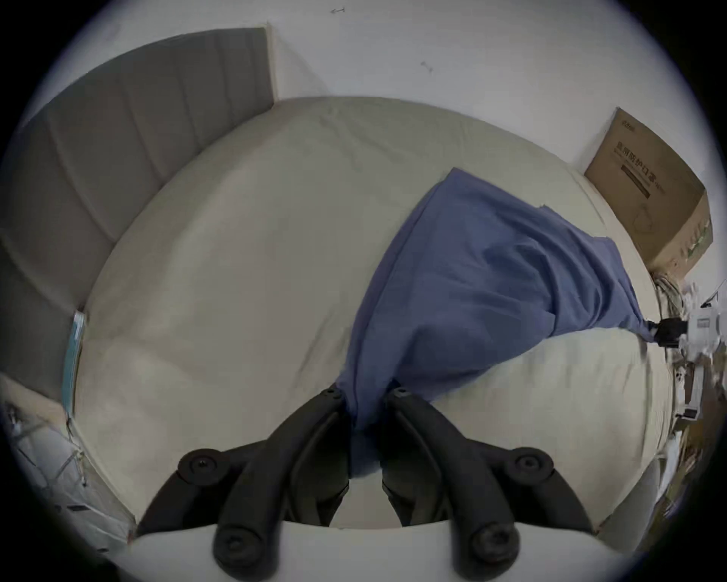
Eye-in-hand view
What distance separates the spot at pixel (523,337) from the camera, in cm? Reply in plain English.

In camera coordinates, the spot at pixel (523,337) has a depth of 14.3 centimetres.

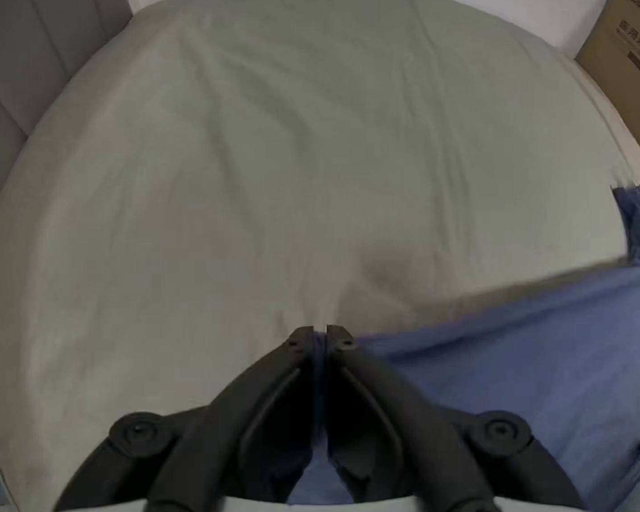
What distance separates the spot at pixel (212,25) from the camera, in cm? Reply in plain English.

In camera coordinates, the spot at pixel (212,25) has a depth of 25.5 centimetres.

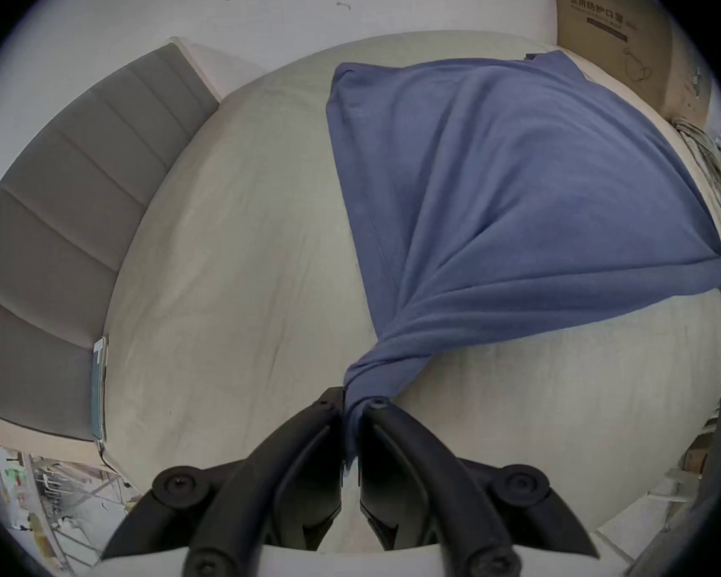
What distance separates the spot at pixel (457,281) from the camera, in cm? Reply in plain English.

In camera coordinates, the spot at pixel (457,281) has a depth of 13.5 centimetres.

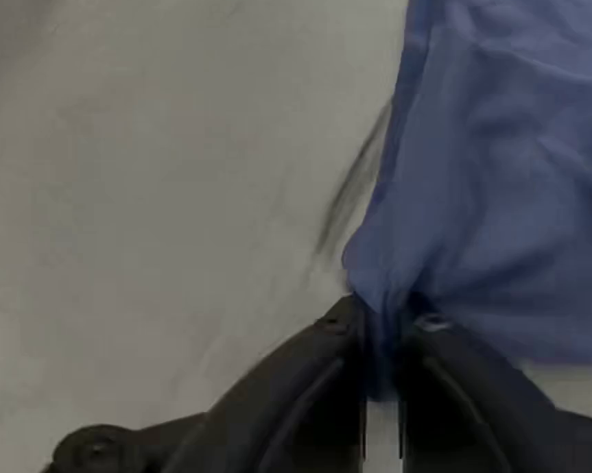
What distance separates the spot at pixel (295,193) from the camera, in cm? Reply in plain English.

In camera coordinates, the spot at pixel (295,193) has a depth of 13.0 centimetres.

